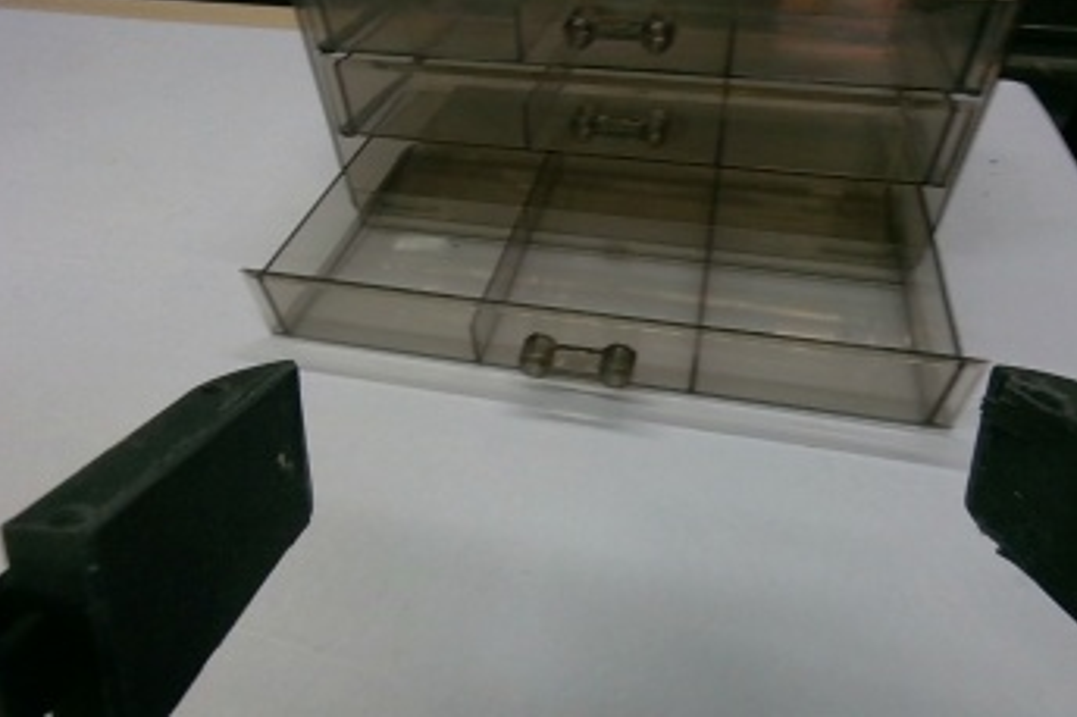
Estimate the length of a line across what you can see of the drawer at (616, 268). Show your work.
True size ≈ 23.6 cm
Edges: (298, 230), (947, 308)
Size in the image = √((947 - 298)² + (308 - 230)²) = 654 px
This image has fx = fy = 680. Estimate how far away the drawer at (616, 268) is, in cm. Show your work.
Depth = focal length · true size / size in the image = 680 · 23.6 / 654 = 24.5 cm
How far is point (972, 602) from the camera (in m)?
0.170
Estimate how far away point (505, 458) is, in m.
0.204
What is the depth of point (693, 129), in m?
0.241
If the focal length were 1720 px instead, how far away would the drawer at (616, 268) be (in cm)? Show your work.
Depth = focal length · true size / size in the image = 1720 · 23.6 / 654 = 62.1 cm
